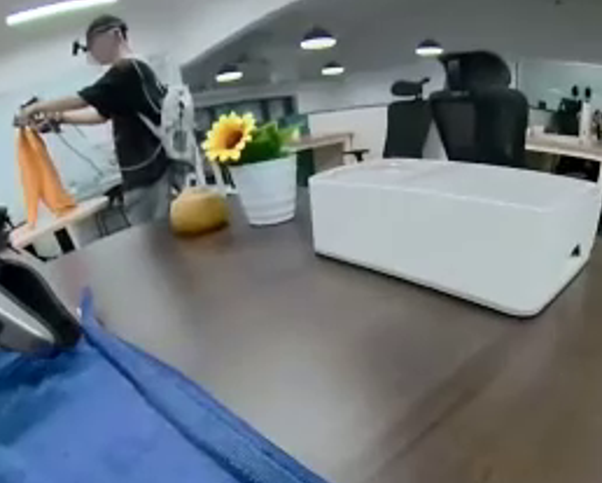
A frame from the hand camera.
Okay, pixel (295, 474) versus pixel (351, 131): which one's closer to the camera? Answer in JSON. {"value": "pixel (295, 474)"}
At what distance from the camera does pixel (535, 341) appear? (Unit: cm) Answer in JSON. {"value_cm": 21.2}
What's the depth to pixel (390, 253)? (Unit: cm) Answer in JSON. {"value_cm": 33.1}
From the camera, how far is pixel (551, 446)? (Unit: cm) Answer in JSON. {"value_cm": 12.8}
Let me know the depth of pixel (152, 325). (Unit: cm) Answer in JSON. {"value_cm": 31.3}
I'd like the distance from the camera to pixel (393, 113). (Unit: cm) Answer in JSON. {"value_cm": 283.1}
